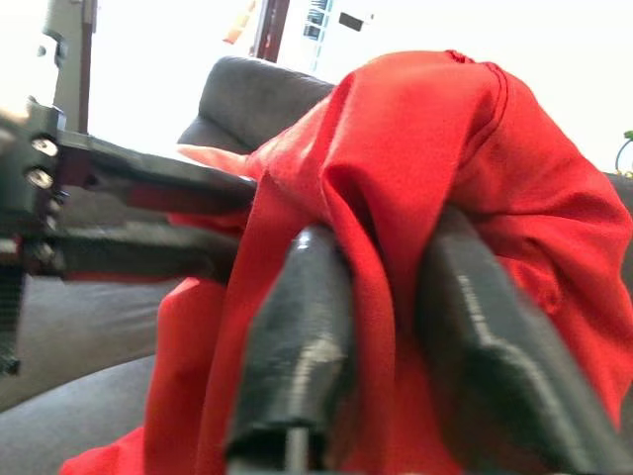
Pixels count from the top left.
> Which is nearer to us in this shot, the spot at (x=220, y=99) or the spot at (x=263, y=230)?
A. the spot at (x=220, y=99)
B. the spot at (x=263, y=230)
B
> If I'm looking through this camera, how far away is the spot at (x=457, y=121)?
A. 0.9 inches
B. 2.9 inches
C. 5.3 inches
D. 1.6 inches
B
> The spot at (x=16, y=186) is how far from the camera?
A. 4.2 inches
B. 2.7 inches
A
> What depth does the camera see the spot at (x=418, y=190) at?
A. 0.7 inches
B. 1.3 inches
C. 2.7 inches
C
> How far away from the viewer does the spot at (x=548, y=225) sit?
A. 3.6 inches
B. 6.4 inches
A
